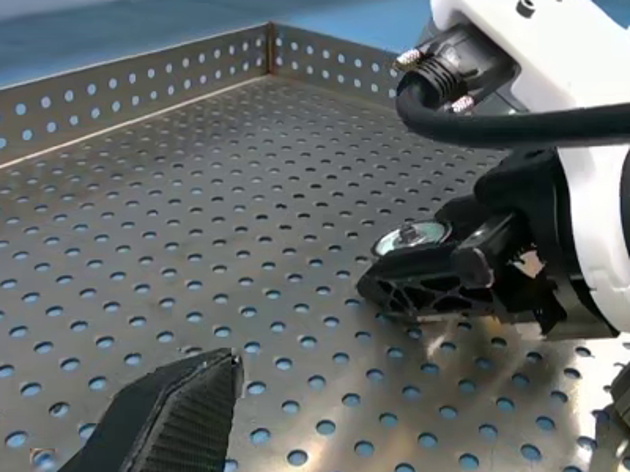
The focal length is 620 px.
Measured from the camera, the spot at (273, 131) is 15.9 in away.
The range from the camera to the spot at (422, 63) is 5.7 in.
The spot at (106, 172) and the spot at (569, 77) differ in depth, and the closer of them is the spot at (569, 77).
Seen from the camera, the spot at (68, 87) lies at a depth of 14.6 in.
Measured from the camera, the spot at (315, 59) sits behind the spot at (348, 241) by 7.1 in.
